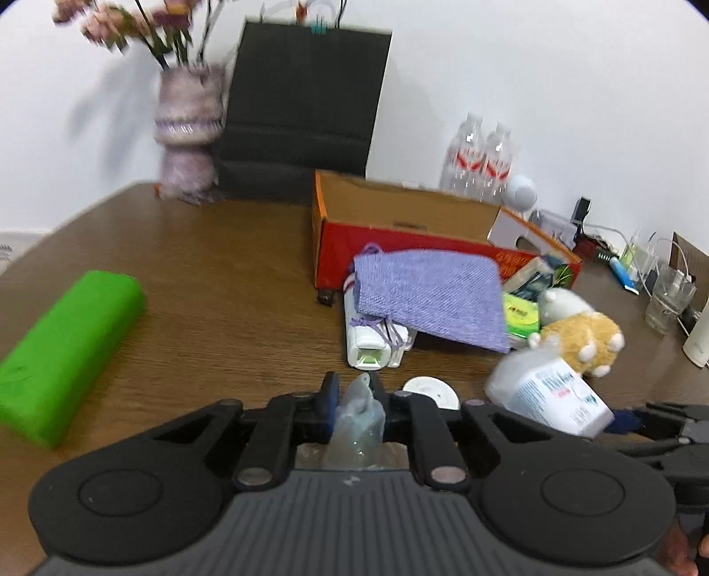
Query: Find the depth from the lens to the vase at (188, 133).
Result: It's roughly 45.7 cm from the lens.
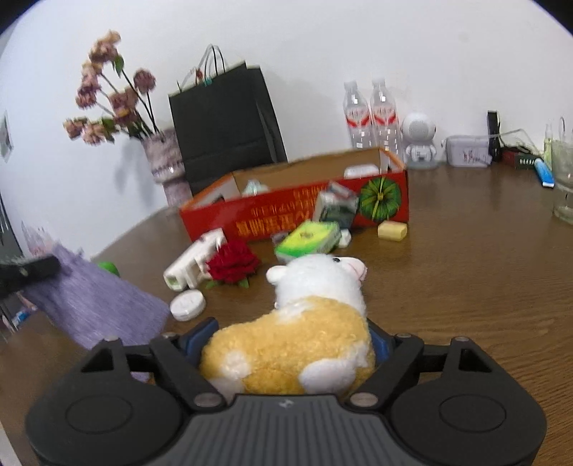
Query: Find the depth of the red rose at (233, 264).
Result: It's roughly 29.4 cm from the lens.
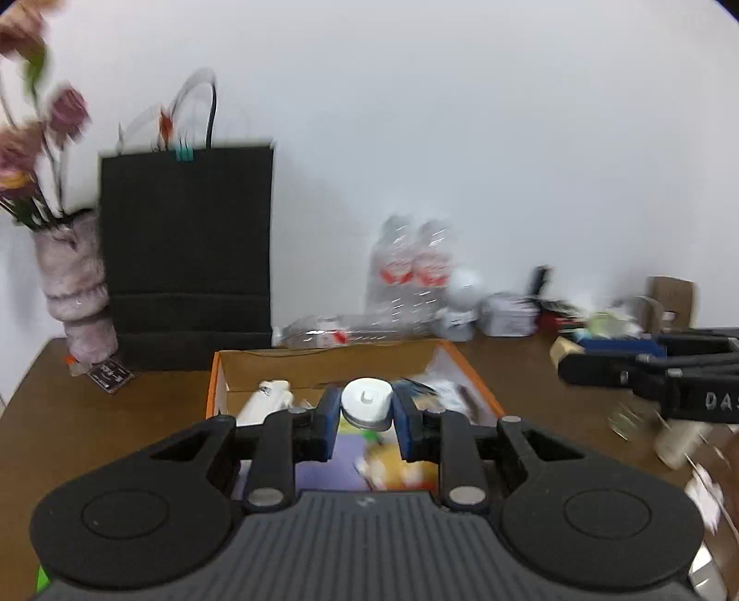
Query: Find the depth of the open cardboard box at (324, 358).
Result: It's roughly 46.0 cm from the lens.
